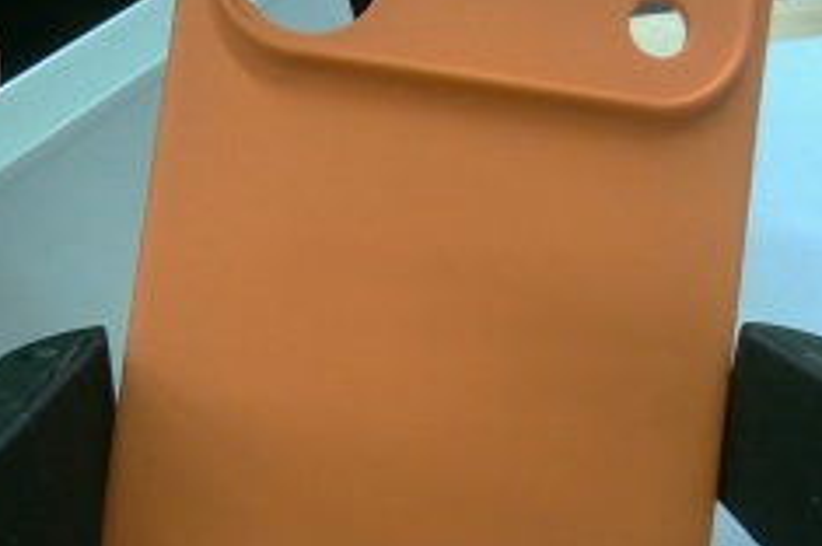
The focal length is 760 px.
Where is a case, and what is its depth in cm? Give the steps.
Position in the image: (431, 421)
Endpoints: (127, 350), (721, 420)
Size in the image = √((721 - 127)² + (420 - 350)²) = 598 px
Actual size ≈ 7.0 cm
Depth = focal length · actual size / size in the image = 760 · 7.0 / 598 = 8.9 cm
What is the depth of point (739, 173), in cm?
8.9
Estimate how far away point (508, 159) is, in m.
0.088
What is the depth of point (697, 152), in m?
0.089
